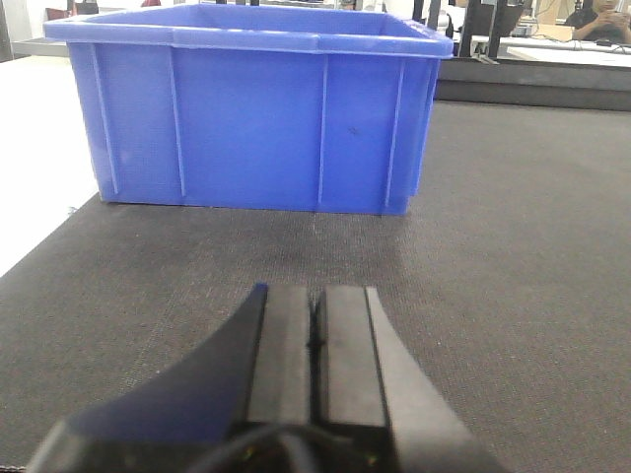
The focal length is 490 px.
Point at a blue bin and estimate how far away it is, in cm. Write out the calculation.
Location: (252, 118)
Edges: (78, 99), (430, 115)
Apparent size = √((430 − 78)² + (115 − 99)²) = 352 px
Physical size ≈ 32.0 cm
Distance from the camera = focal length × physical size ÷ apparent size = 490 × 32.0 ÷ 352 = 44.5 cm
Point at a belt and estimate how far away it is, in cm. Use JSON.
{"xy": [512, 256], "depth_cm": 43.0}
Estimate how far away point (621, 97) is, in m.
0.998
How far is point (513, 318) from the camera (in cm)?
34.7
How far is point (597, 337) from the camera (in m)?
0.333
